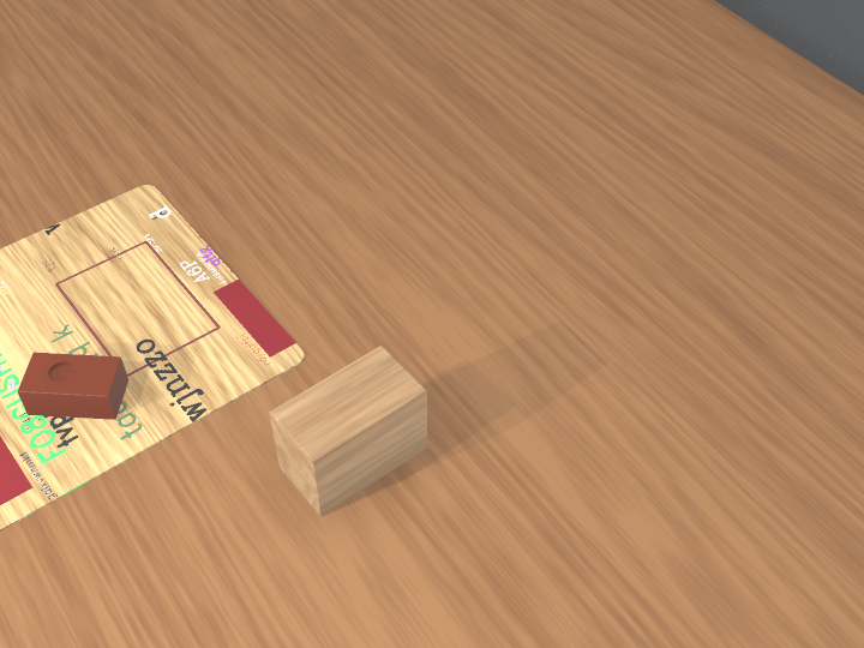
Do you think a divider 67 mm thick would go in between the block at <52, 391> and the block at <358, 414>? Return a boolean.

True

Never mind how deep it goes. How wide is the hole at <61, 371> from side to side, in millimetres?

19

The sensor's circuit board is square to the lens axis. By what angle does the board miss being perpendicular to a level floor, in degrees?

48

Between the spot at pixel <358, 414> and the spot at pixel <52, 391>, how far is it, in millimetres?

240

